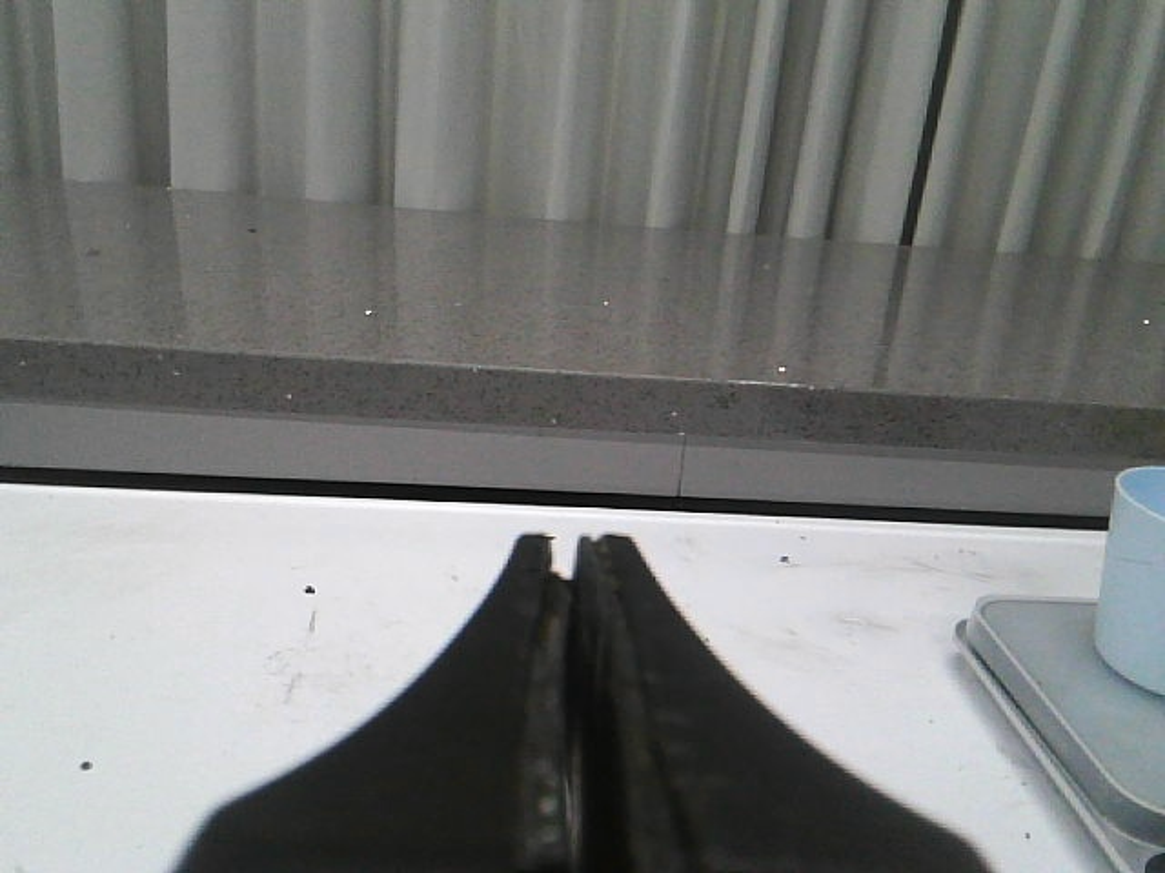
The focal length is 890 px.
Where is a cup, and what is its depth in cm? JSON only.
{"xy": [1131, 610], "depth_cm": 38.8}
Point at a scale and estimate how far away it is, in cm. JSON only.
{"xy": [1089, 726], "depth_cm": 37.0}
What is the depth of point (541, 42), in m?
1.093
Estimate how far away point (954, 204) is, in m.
1.194
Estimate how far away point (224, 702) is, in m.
0.396
